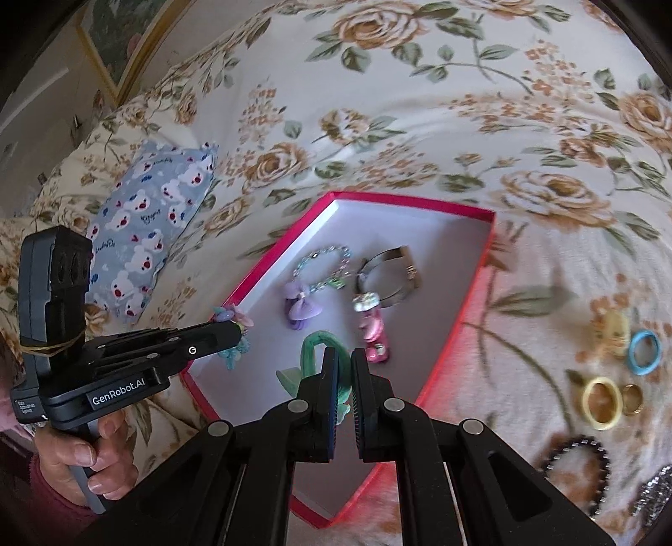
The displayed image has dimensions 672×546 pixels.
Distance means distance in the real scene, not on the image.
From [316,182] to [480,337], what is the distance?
39.0 centimetres

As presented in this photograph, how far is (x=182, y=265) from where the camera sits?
493 mm

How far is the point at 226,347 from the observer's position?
16.4 centimetres

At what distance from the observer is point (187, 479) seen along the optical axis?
45mm

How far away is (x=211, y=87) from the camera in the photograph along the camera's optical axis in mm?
483

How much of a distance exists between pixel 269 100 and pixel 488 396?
25.21 inches

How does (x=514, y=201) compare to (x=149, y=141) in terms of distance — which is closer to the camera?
(x=514, y=201)

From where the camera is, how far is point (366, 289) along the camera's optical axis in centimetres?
23.8

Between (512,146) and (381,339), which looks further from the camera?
(512,146)

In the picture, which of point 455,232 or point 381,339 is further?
point 455,232

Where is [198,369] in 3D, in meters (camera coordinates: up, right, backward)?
(-0.090, -0.157, -0.245)

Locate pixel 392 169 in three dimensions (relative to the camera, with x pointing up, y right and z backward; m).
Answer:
(0.184, 0.080, -0.369)

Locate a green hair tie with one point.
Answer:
(321, 349)

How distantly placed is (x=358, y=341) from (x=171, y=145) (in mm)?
868

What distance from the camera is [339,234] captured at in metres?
0.304

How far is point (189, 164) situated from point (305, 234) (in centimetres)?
55.2

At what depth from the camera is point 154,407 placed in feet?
0.831

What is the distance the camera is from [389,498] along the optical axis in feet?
0.388
